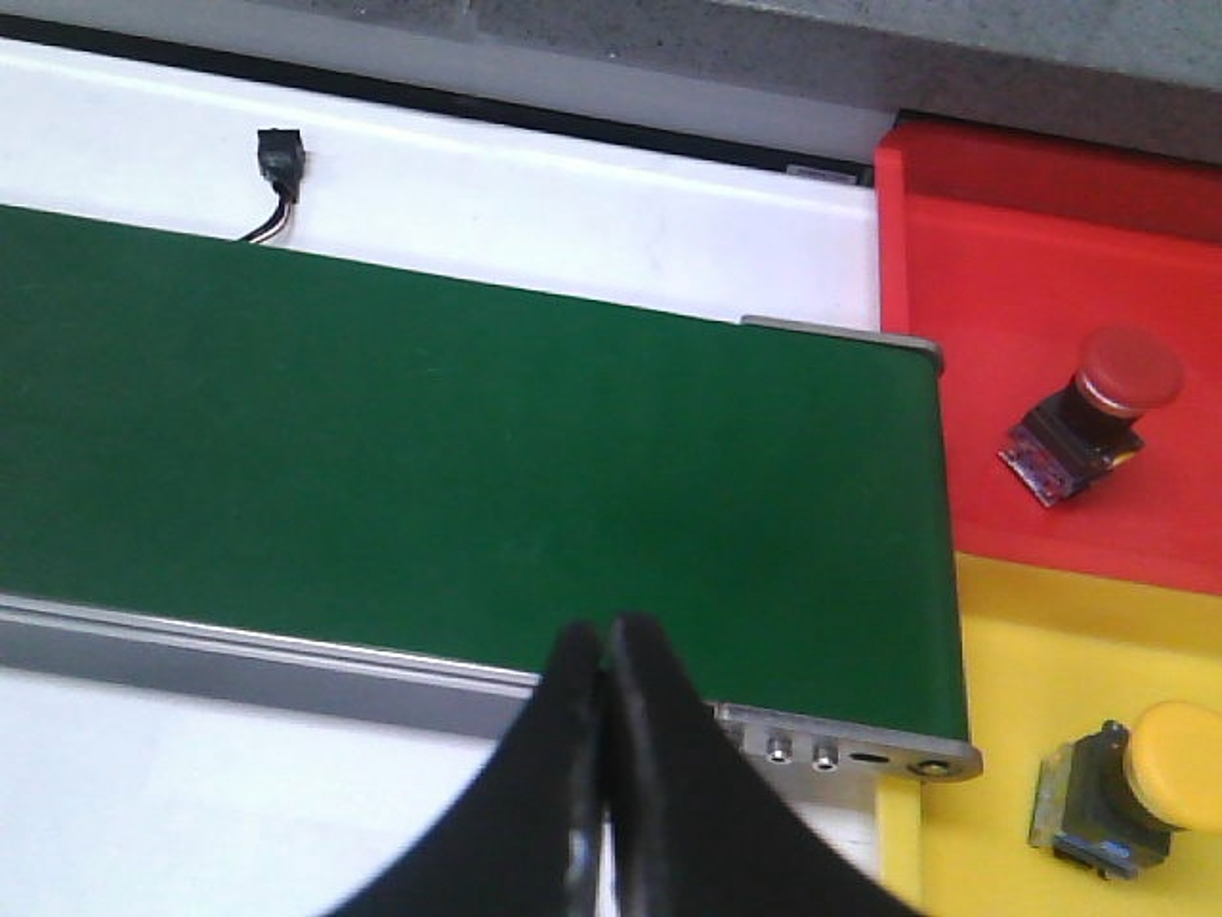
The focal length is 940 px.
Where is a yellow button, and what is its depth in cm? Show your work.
Location: (1173, 759)
Edge pixels: (1173, 702), (1173, 824)
Size in pixels = 824 - 702 = 122 px
Real size ≈ 3.5 cm
Depth = focal length · real size / size in pixels = 940 · 3.5 / 122 = 27.0 cm
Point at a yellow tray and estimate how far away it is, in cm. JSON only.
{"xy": [1066, 650], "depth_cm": 36.9}
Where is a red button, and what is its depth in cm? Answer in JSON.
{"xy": [1131, 367], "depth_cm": 35.4}
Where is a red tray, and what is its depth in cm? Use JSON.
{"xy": [1024, 243], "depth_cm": 49.9}
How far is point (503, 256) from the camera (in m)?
0.461
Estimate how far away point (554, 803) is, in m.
0.075
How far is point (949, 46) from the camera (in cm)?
43.5
